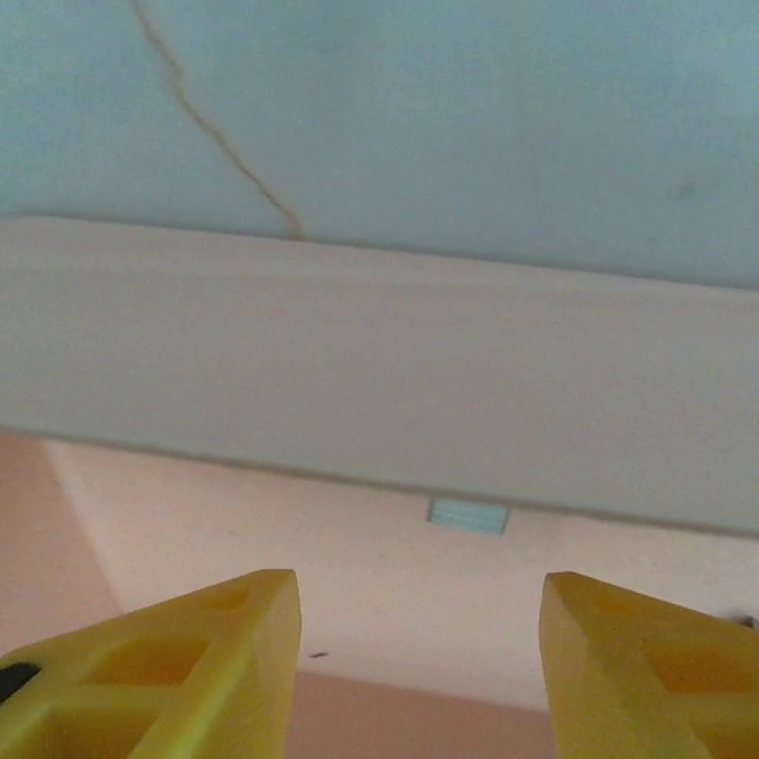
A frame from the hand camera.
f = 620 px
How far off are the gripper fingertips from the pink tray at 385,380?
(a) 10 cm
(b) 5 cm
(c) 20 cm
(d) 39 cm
(b) 5 cm
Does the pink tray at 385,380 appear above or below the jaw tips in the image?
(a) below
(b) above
(b) above
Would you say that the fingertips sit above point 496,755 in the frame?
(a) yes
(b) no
(a) yes
